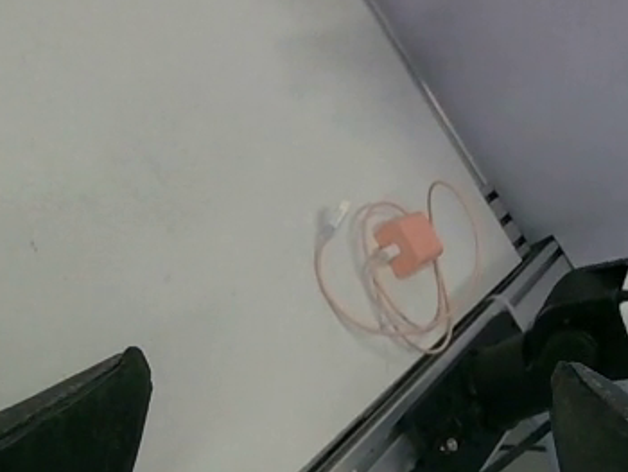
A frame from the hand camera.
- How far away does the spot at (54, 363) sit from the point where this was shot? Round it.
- 35 cm
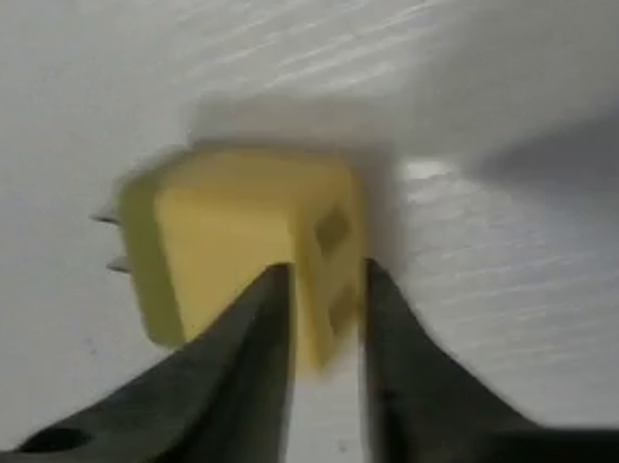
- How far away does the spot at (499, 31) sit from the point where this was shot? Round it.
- 15 cm
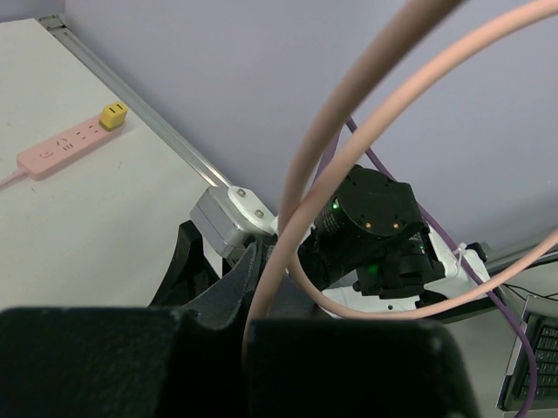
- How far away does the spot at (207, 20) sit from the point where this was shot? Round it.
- 64 cm
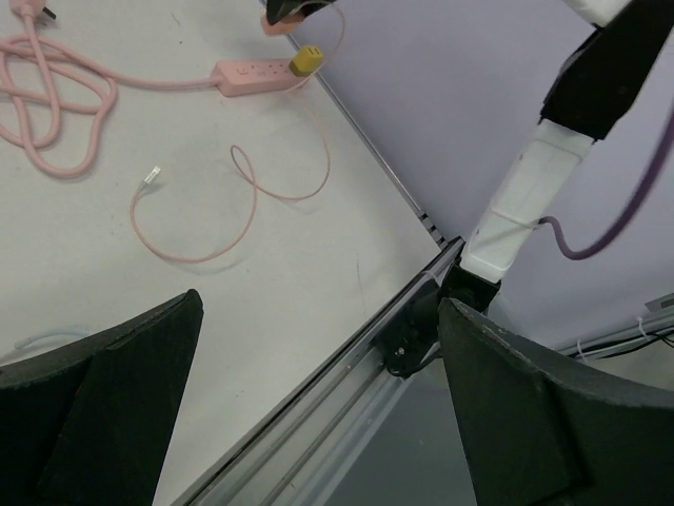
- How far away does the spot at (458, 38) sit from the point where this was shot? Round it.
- 71 cm
